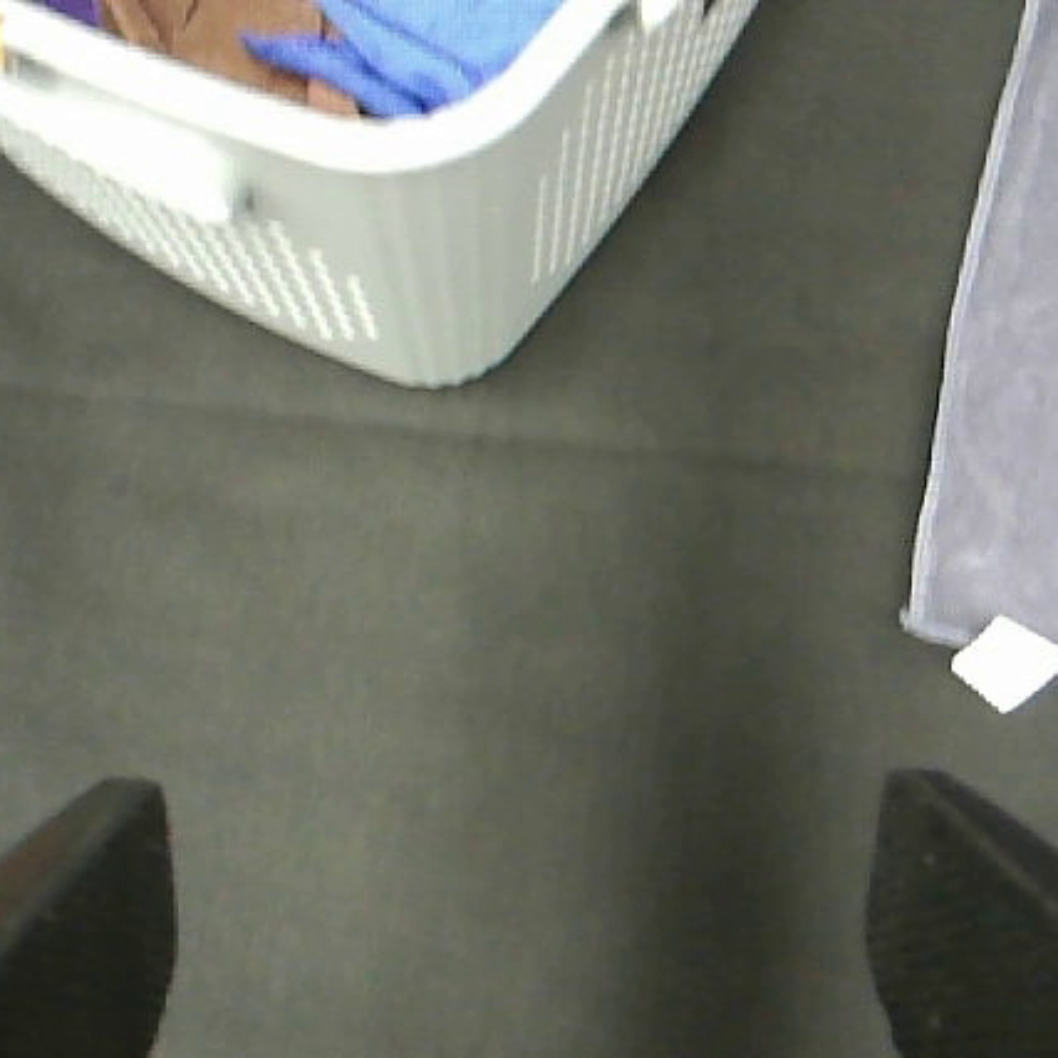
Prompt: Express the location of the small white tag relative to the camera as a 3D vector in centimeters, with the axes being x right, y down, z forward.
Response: 17.5, 4.3, 43.6

